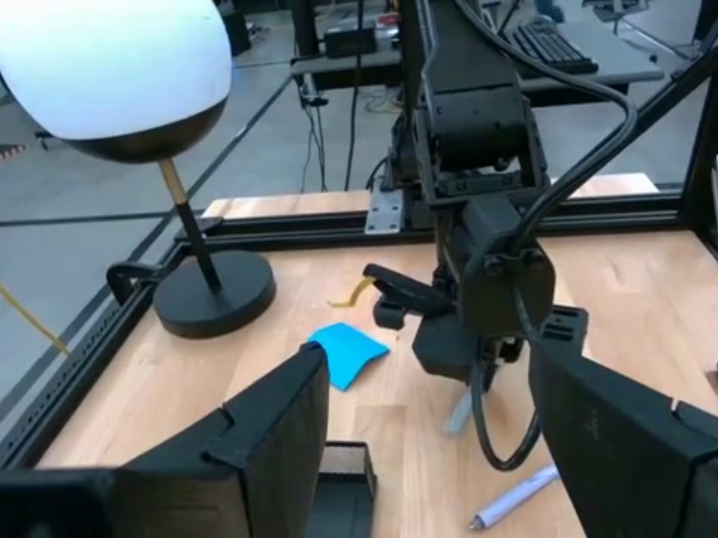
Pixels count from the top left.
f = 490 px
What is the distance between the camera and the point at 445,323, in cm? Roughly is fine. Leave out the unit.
40
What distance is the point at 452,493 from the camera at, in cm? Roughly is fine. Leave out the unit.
39
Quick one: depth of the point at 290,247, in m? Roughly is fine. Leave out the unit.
0.74
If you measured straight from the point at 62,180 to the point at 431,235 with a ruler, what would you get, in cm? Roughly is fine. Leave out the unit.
398
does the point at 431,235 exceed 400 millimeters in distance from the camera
Yes
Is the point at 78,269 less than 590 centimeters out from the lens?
Yes
